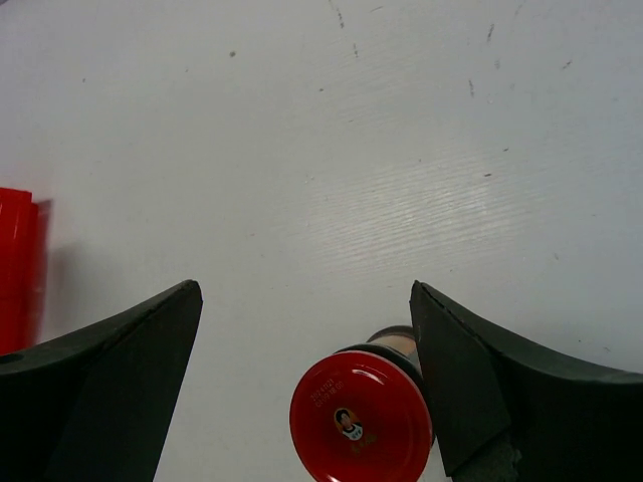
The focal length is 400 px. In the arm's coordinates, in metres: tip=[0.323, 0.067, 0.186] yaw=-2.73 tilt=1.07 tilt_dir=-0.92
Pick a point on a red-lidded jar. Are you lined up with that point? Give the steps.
Red-lidded jar: at (360, 419)
Where the gripper would land if it went straight down: (398, 296)
Error right in the image ≈ 0.009 m (as if seen from straight overhead; perspective puts the point's pixel left of the landing spot)
Error up in the image ≈ -0.056 m
Image right, in the arm's axes = (cos(yaw), sin(yaw)) = (cos(-2.73), sin(-2.73)) = (-0.916, -0.400)
Image up, in the arm's axes = (-sin(yaw), cos(yaw)) = (0.400, -0.916)
Move = error right × image right + error up × image up = 0.009 × (-0.916, -0.400) + (-0.056) × (0.400, -0.916) = (-0.031, 0.048) m
New position = tip + move = (0.323, 0.067) + (-0.031, 0.048) = (0.292, 0.115) m
Length of the move = √((-0.031)² + 0.048²) = 0.057 m
Lined up (within 0.02 m)? 0.057 ≥ 0.02, so no
